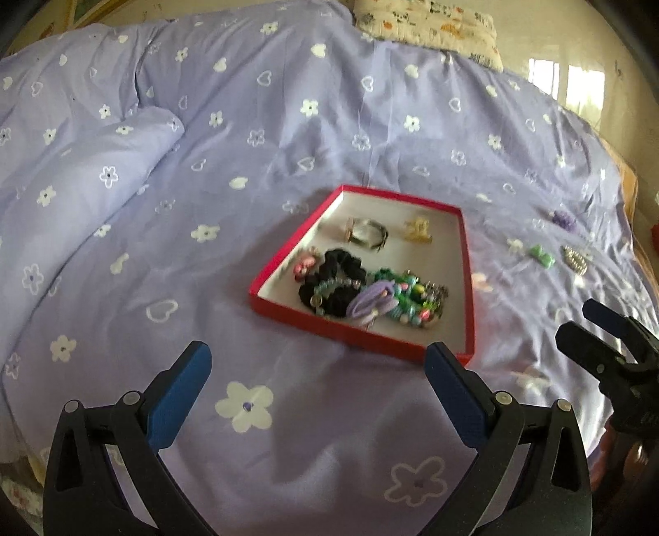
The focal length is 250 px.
what depth is the surface at (287,379) at
Report lengths in centimeters. 18.8 cm
what depth is the surface at (458,400) at
Report lengths in centimeters. 7.3 cm
what depth is the surface at (278,335) at
Report lengths in centimeters. 22.1 cm
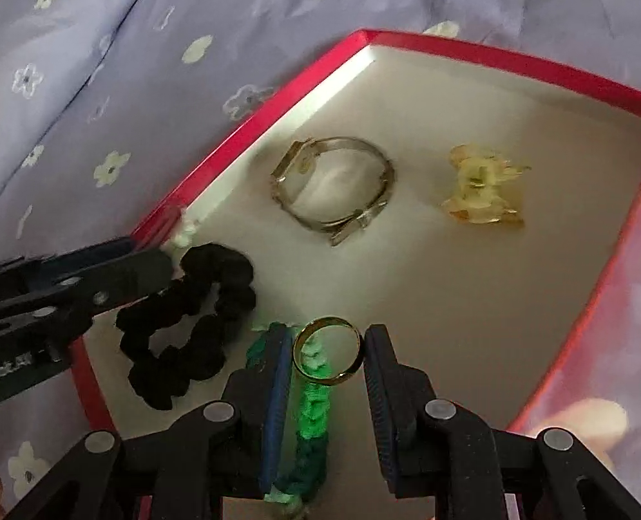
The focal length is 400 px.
what depth is the surface at (580,232) at
Report lengths in centimeters. 14.0 cm
what depth is the surface at (126,315) at
Report lengths in centimeters. 18.6 cm
what depth is the surface at (628,260) at
Report lengths in centimeters. 12.5 cm
